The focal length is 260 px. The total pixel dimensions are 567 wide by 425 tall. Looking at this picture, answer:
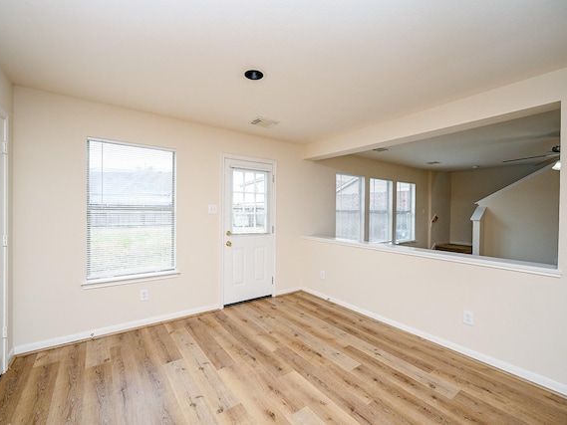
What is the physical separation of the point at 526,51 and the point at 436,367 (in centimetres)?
254

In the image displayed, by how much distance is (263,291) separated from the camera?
158 inches

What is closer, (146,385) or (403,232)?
(146,385)

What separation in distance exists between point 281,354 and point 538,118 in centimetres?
393

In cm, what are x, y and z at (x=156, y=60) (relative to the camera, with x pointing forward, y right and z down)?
(191, -96, -115)

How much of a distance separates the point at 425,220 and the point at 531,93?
17.6 feet

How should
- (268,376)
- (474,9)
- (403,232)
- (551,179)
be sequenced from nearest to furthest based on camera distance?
(474,9), (268,376), (551,179), (403,232)

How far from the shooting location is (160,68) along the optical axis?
79.6 inches

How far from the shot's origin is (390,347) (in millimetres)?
2658

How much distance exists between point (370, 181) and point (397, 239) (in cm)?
176

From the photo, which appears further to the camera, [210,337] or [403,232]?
[403,232]

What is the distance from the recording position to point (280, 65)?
200cm

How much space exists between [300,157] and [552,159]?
221 inches

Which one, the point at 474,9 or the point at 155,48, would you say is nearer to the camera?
the point at 474,9

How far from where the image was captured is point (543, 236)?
4331 mm

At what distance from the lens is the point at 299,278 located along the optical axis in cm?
447

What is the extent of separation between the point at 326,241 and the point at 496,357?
2250mm

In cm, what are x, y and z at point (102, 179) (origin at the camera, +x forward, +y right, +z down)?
(272, -197, -36)

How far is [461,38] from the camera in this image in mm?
1710

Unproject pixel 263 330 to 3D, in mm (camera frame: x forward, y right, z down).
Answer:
(2934, -234, 1346)

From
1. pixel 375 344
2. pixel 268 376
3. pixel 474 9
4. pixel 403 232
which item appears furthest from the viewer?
pixel 403 232

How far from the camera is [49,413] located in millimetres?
1662

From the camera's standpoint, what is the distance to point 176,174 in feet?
10.4
